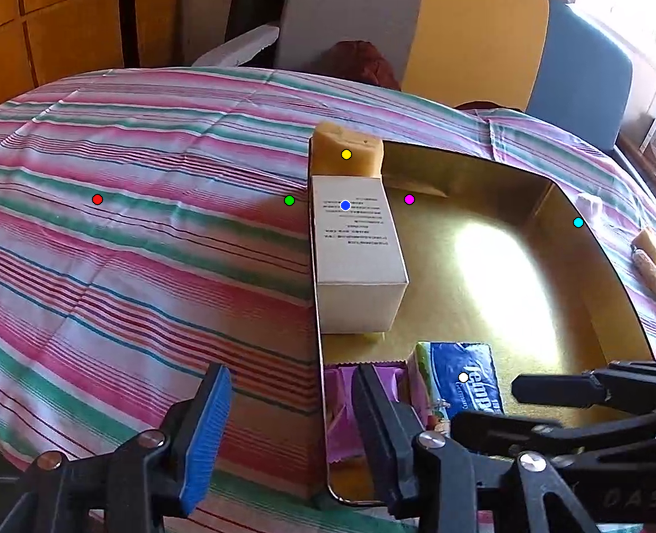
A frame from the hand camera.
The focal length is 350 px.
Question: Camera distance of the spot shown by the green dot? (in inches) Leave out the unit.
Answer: 12.0

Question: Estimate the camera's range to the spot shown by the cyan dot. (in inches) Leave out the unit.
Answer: 11.4

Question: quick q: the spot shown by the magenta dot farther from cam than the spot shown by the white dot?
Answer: Yes.

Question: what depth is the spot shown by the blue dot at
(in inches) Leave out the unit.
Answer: 8.8

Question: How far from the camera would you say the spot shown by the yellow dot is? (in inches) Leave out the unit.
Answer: 9.9

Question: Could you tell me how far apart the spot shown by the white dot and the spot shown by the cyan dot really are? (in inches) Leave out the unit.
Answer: 9.2

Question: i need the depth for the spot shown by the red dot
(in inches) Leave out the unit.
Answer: 10.8

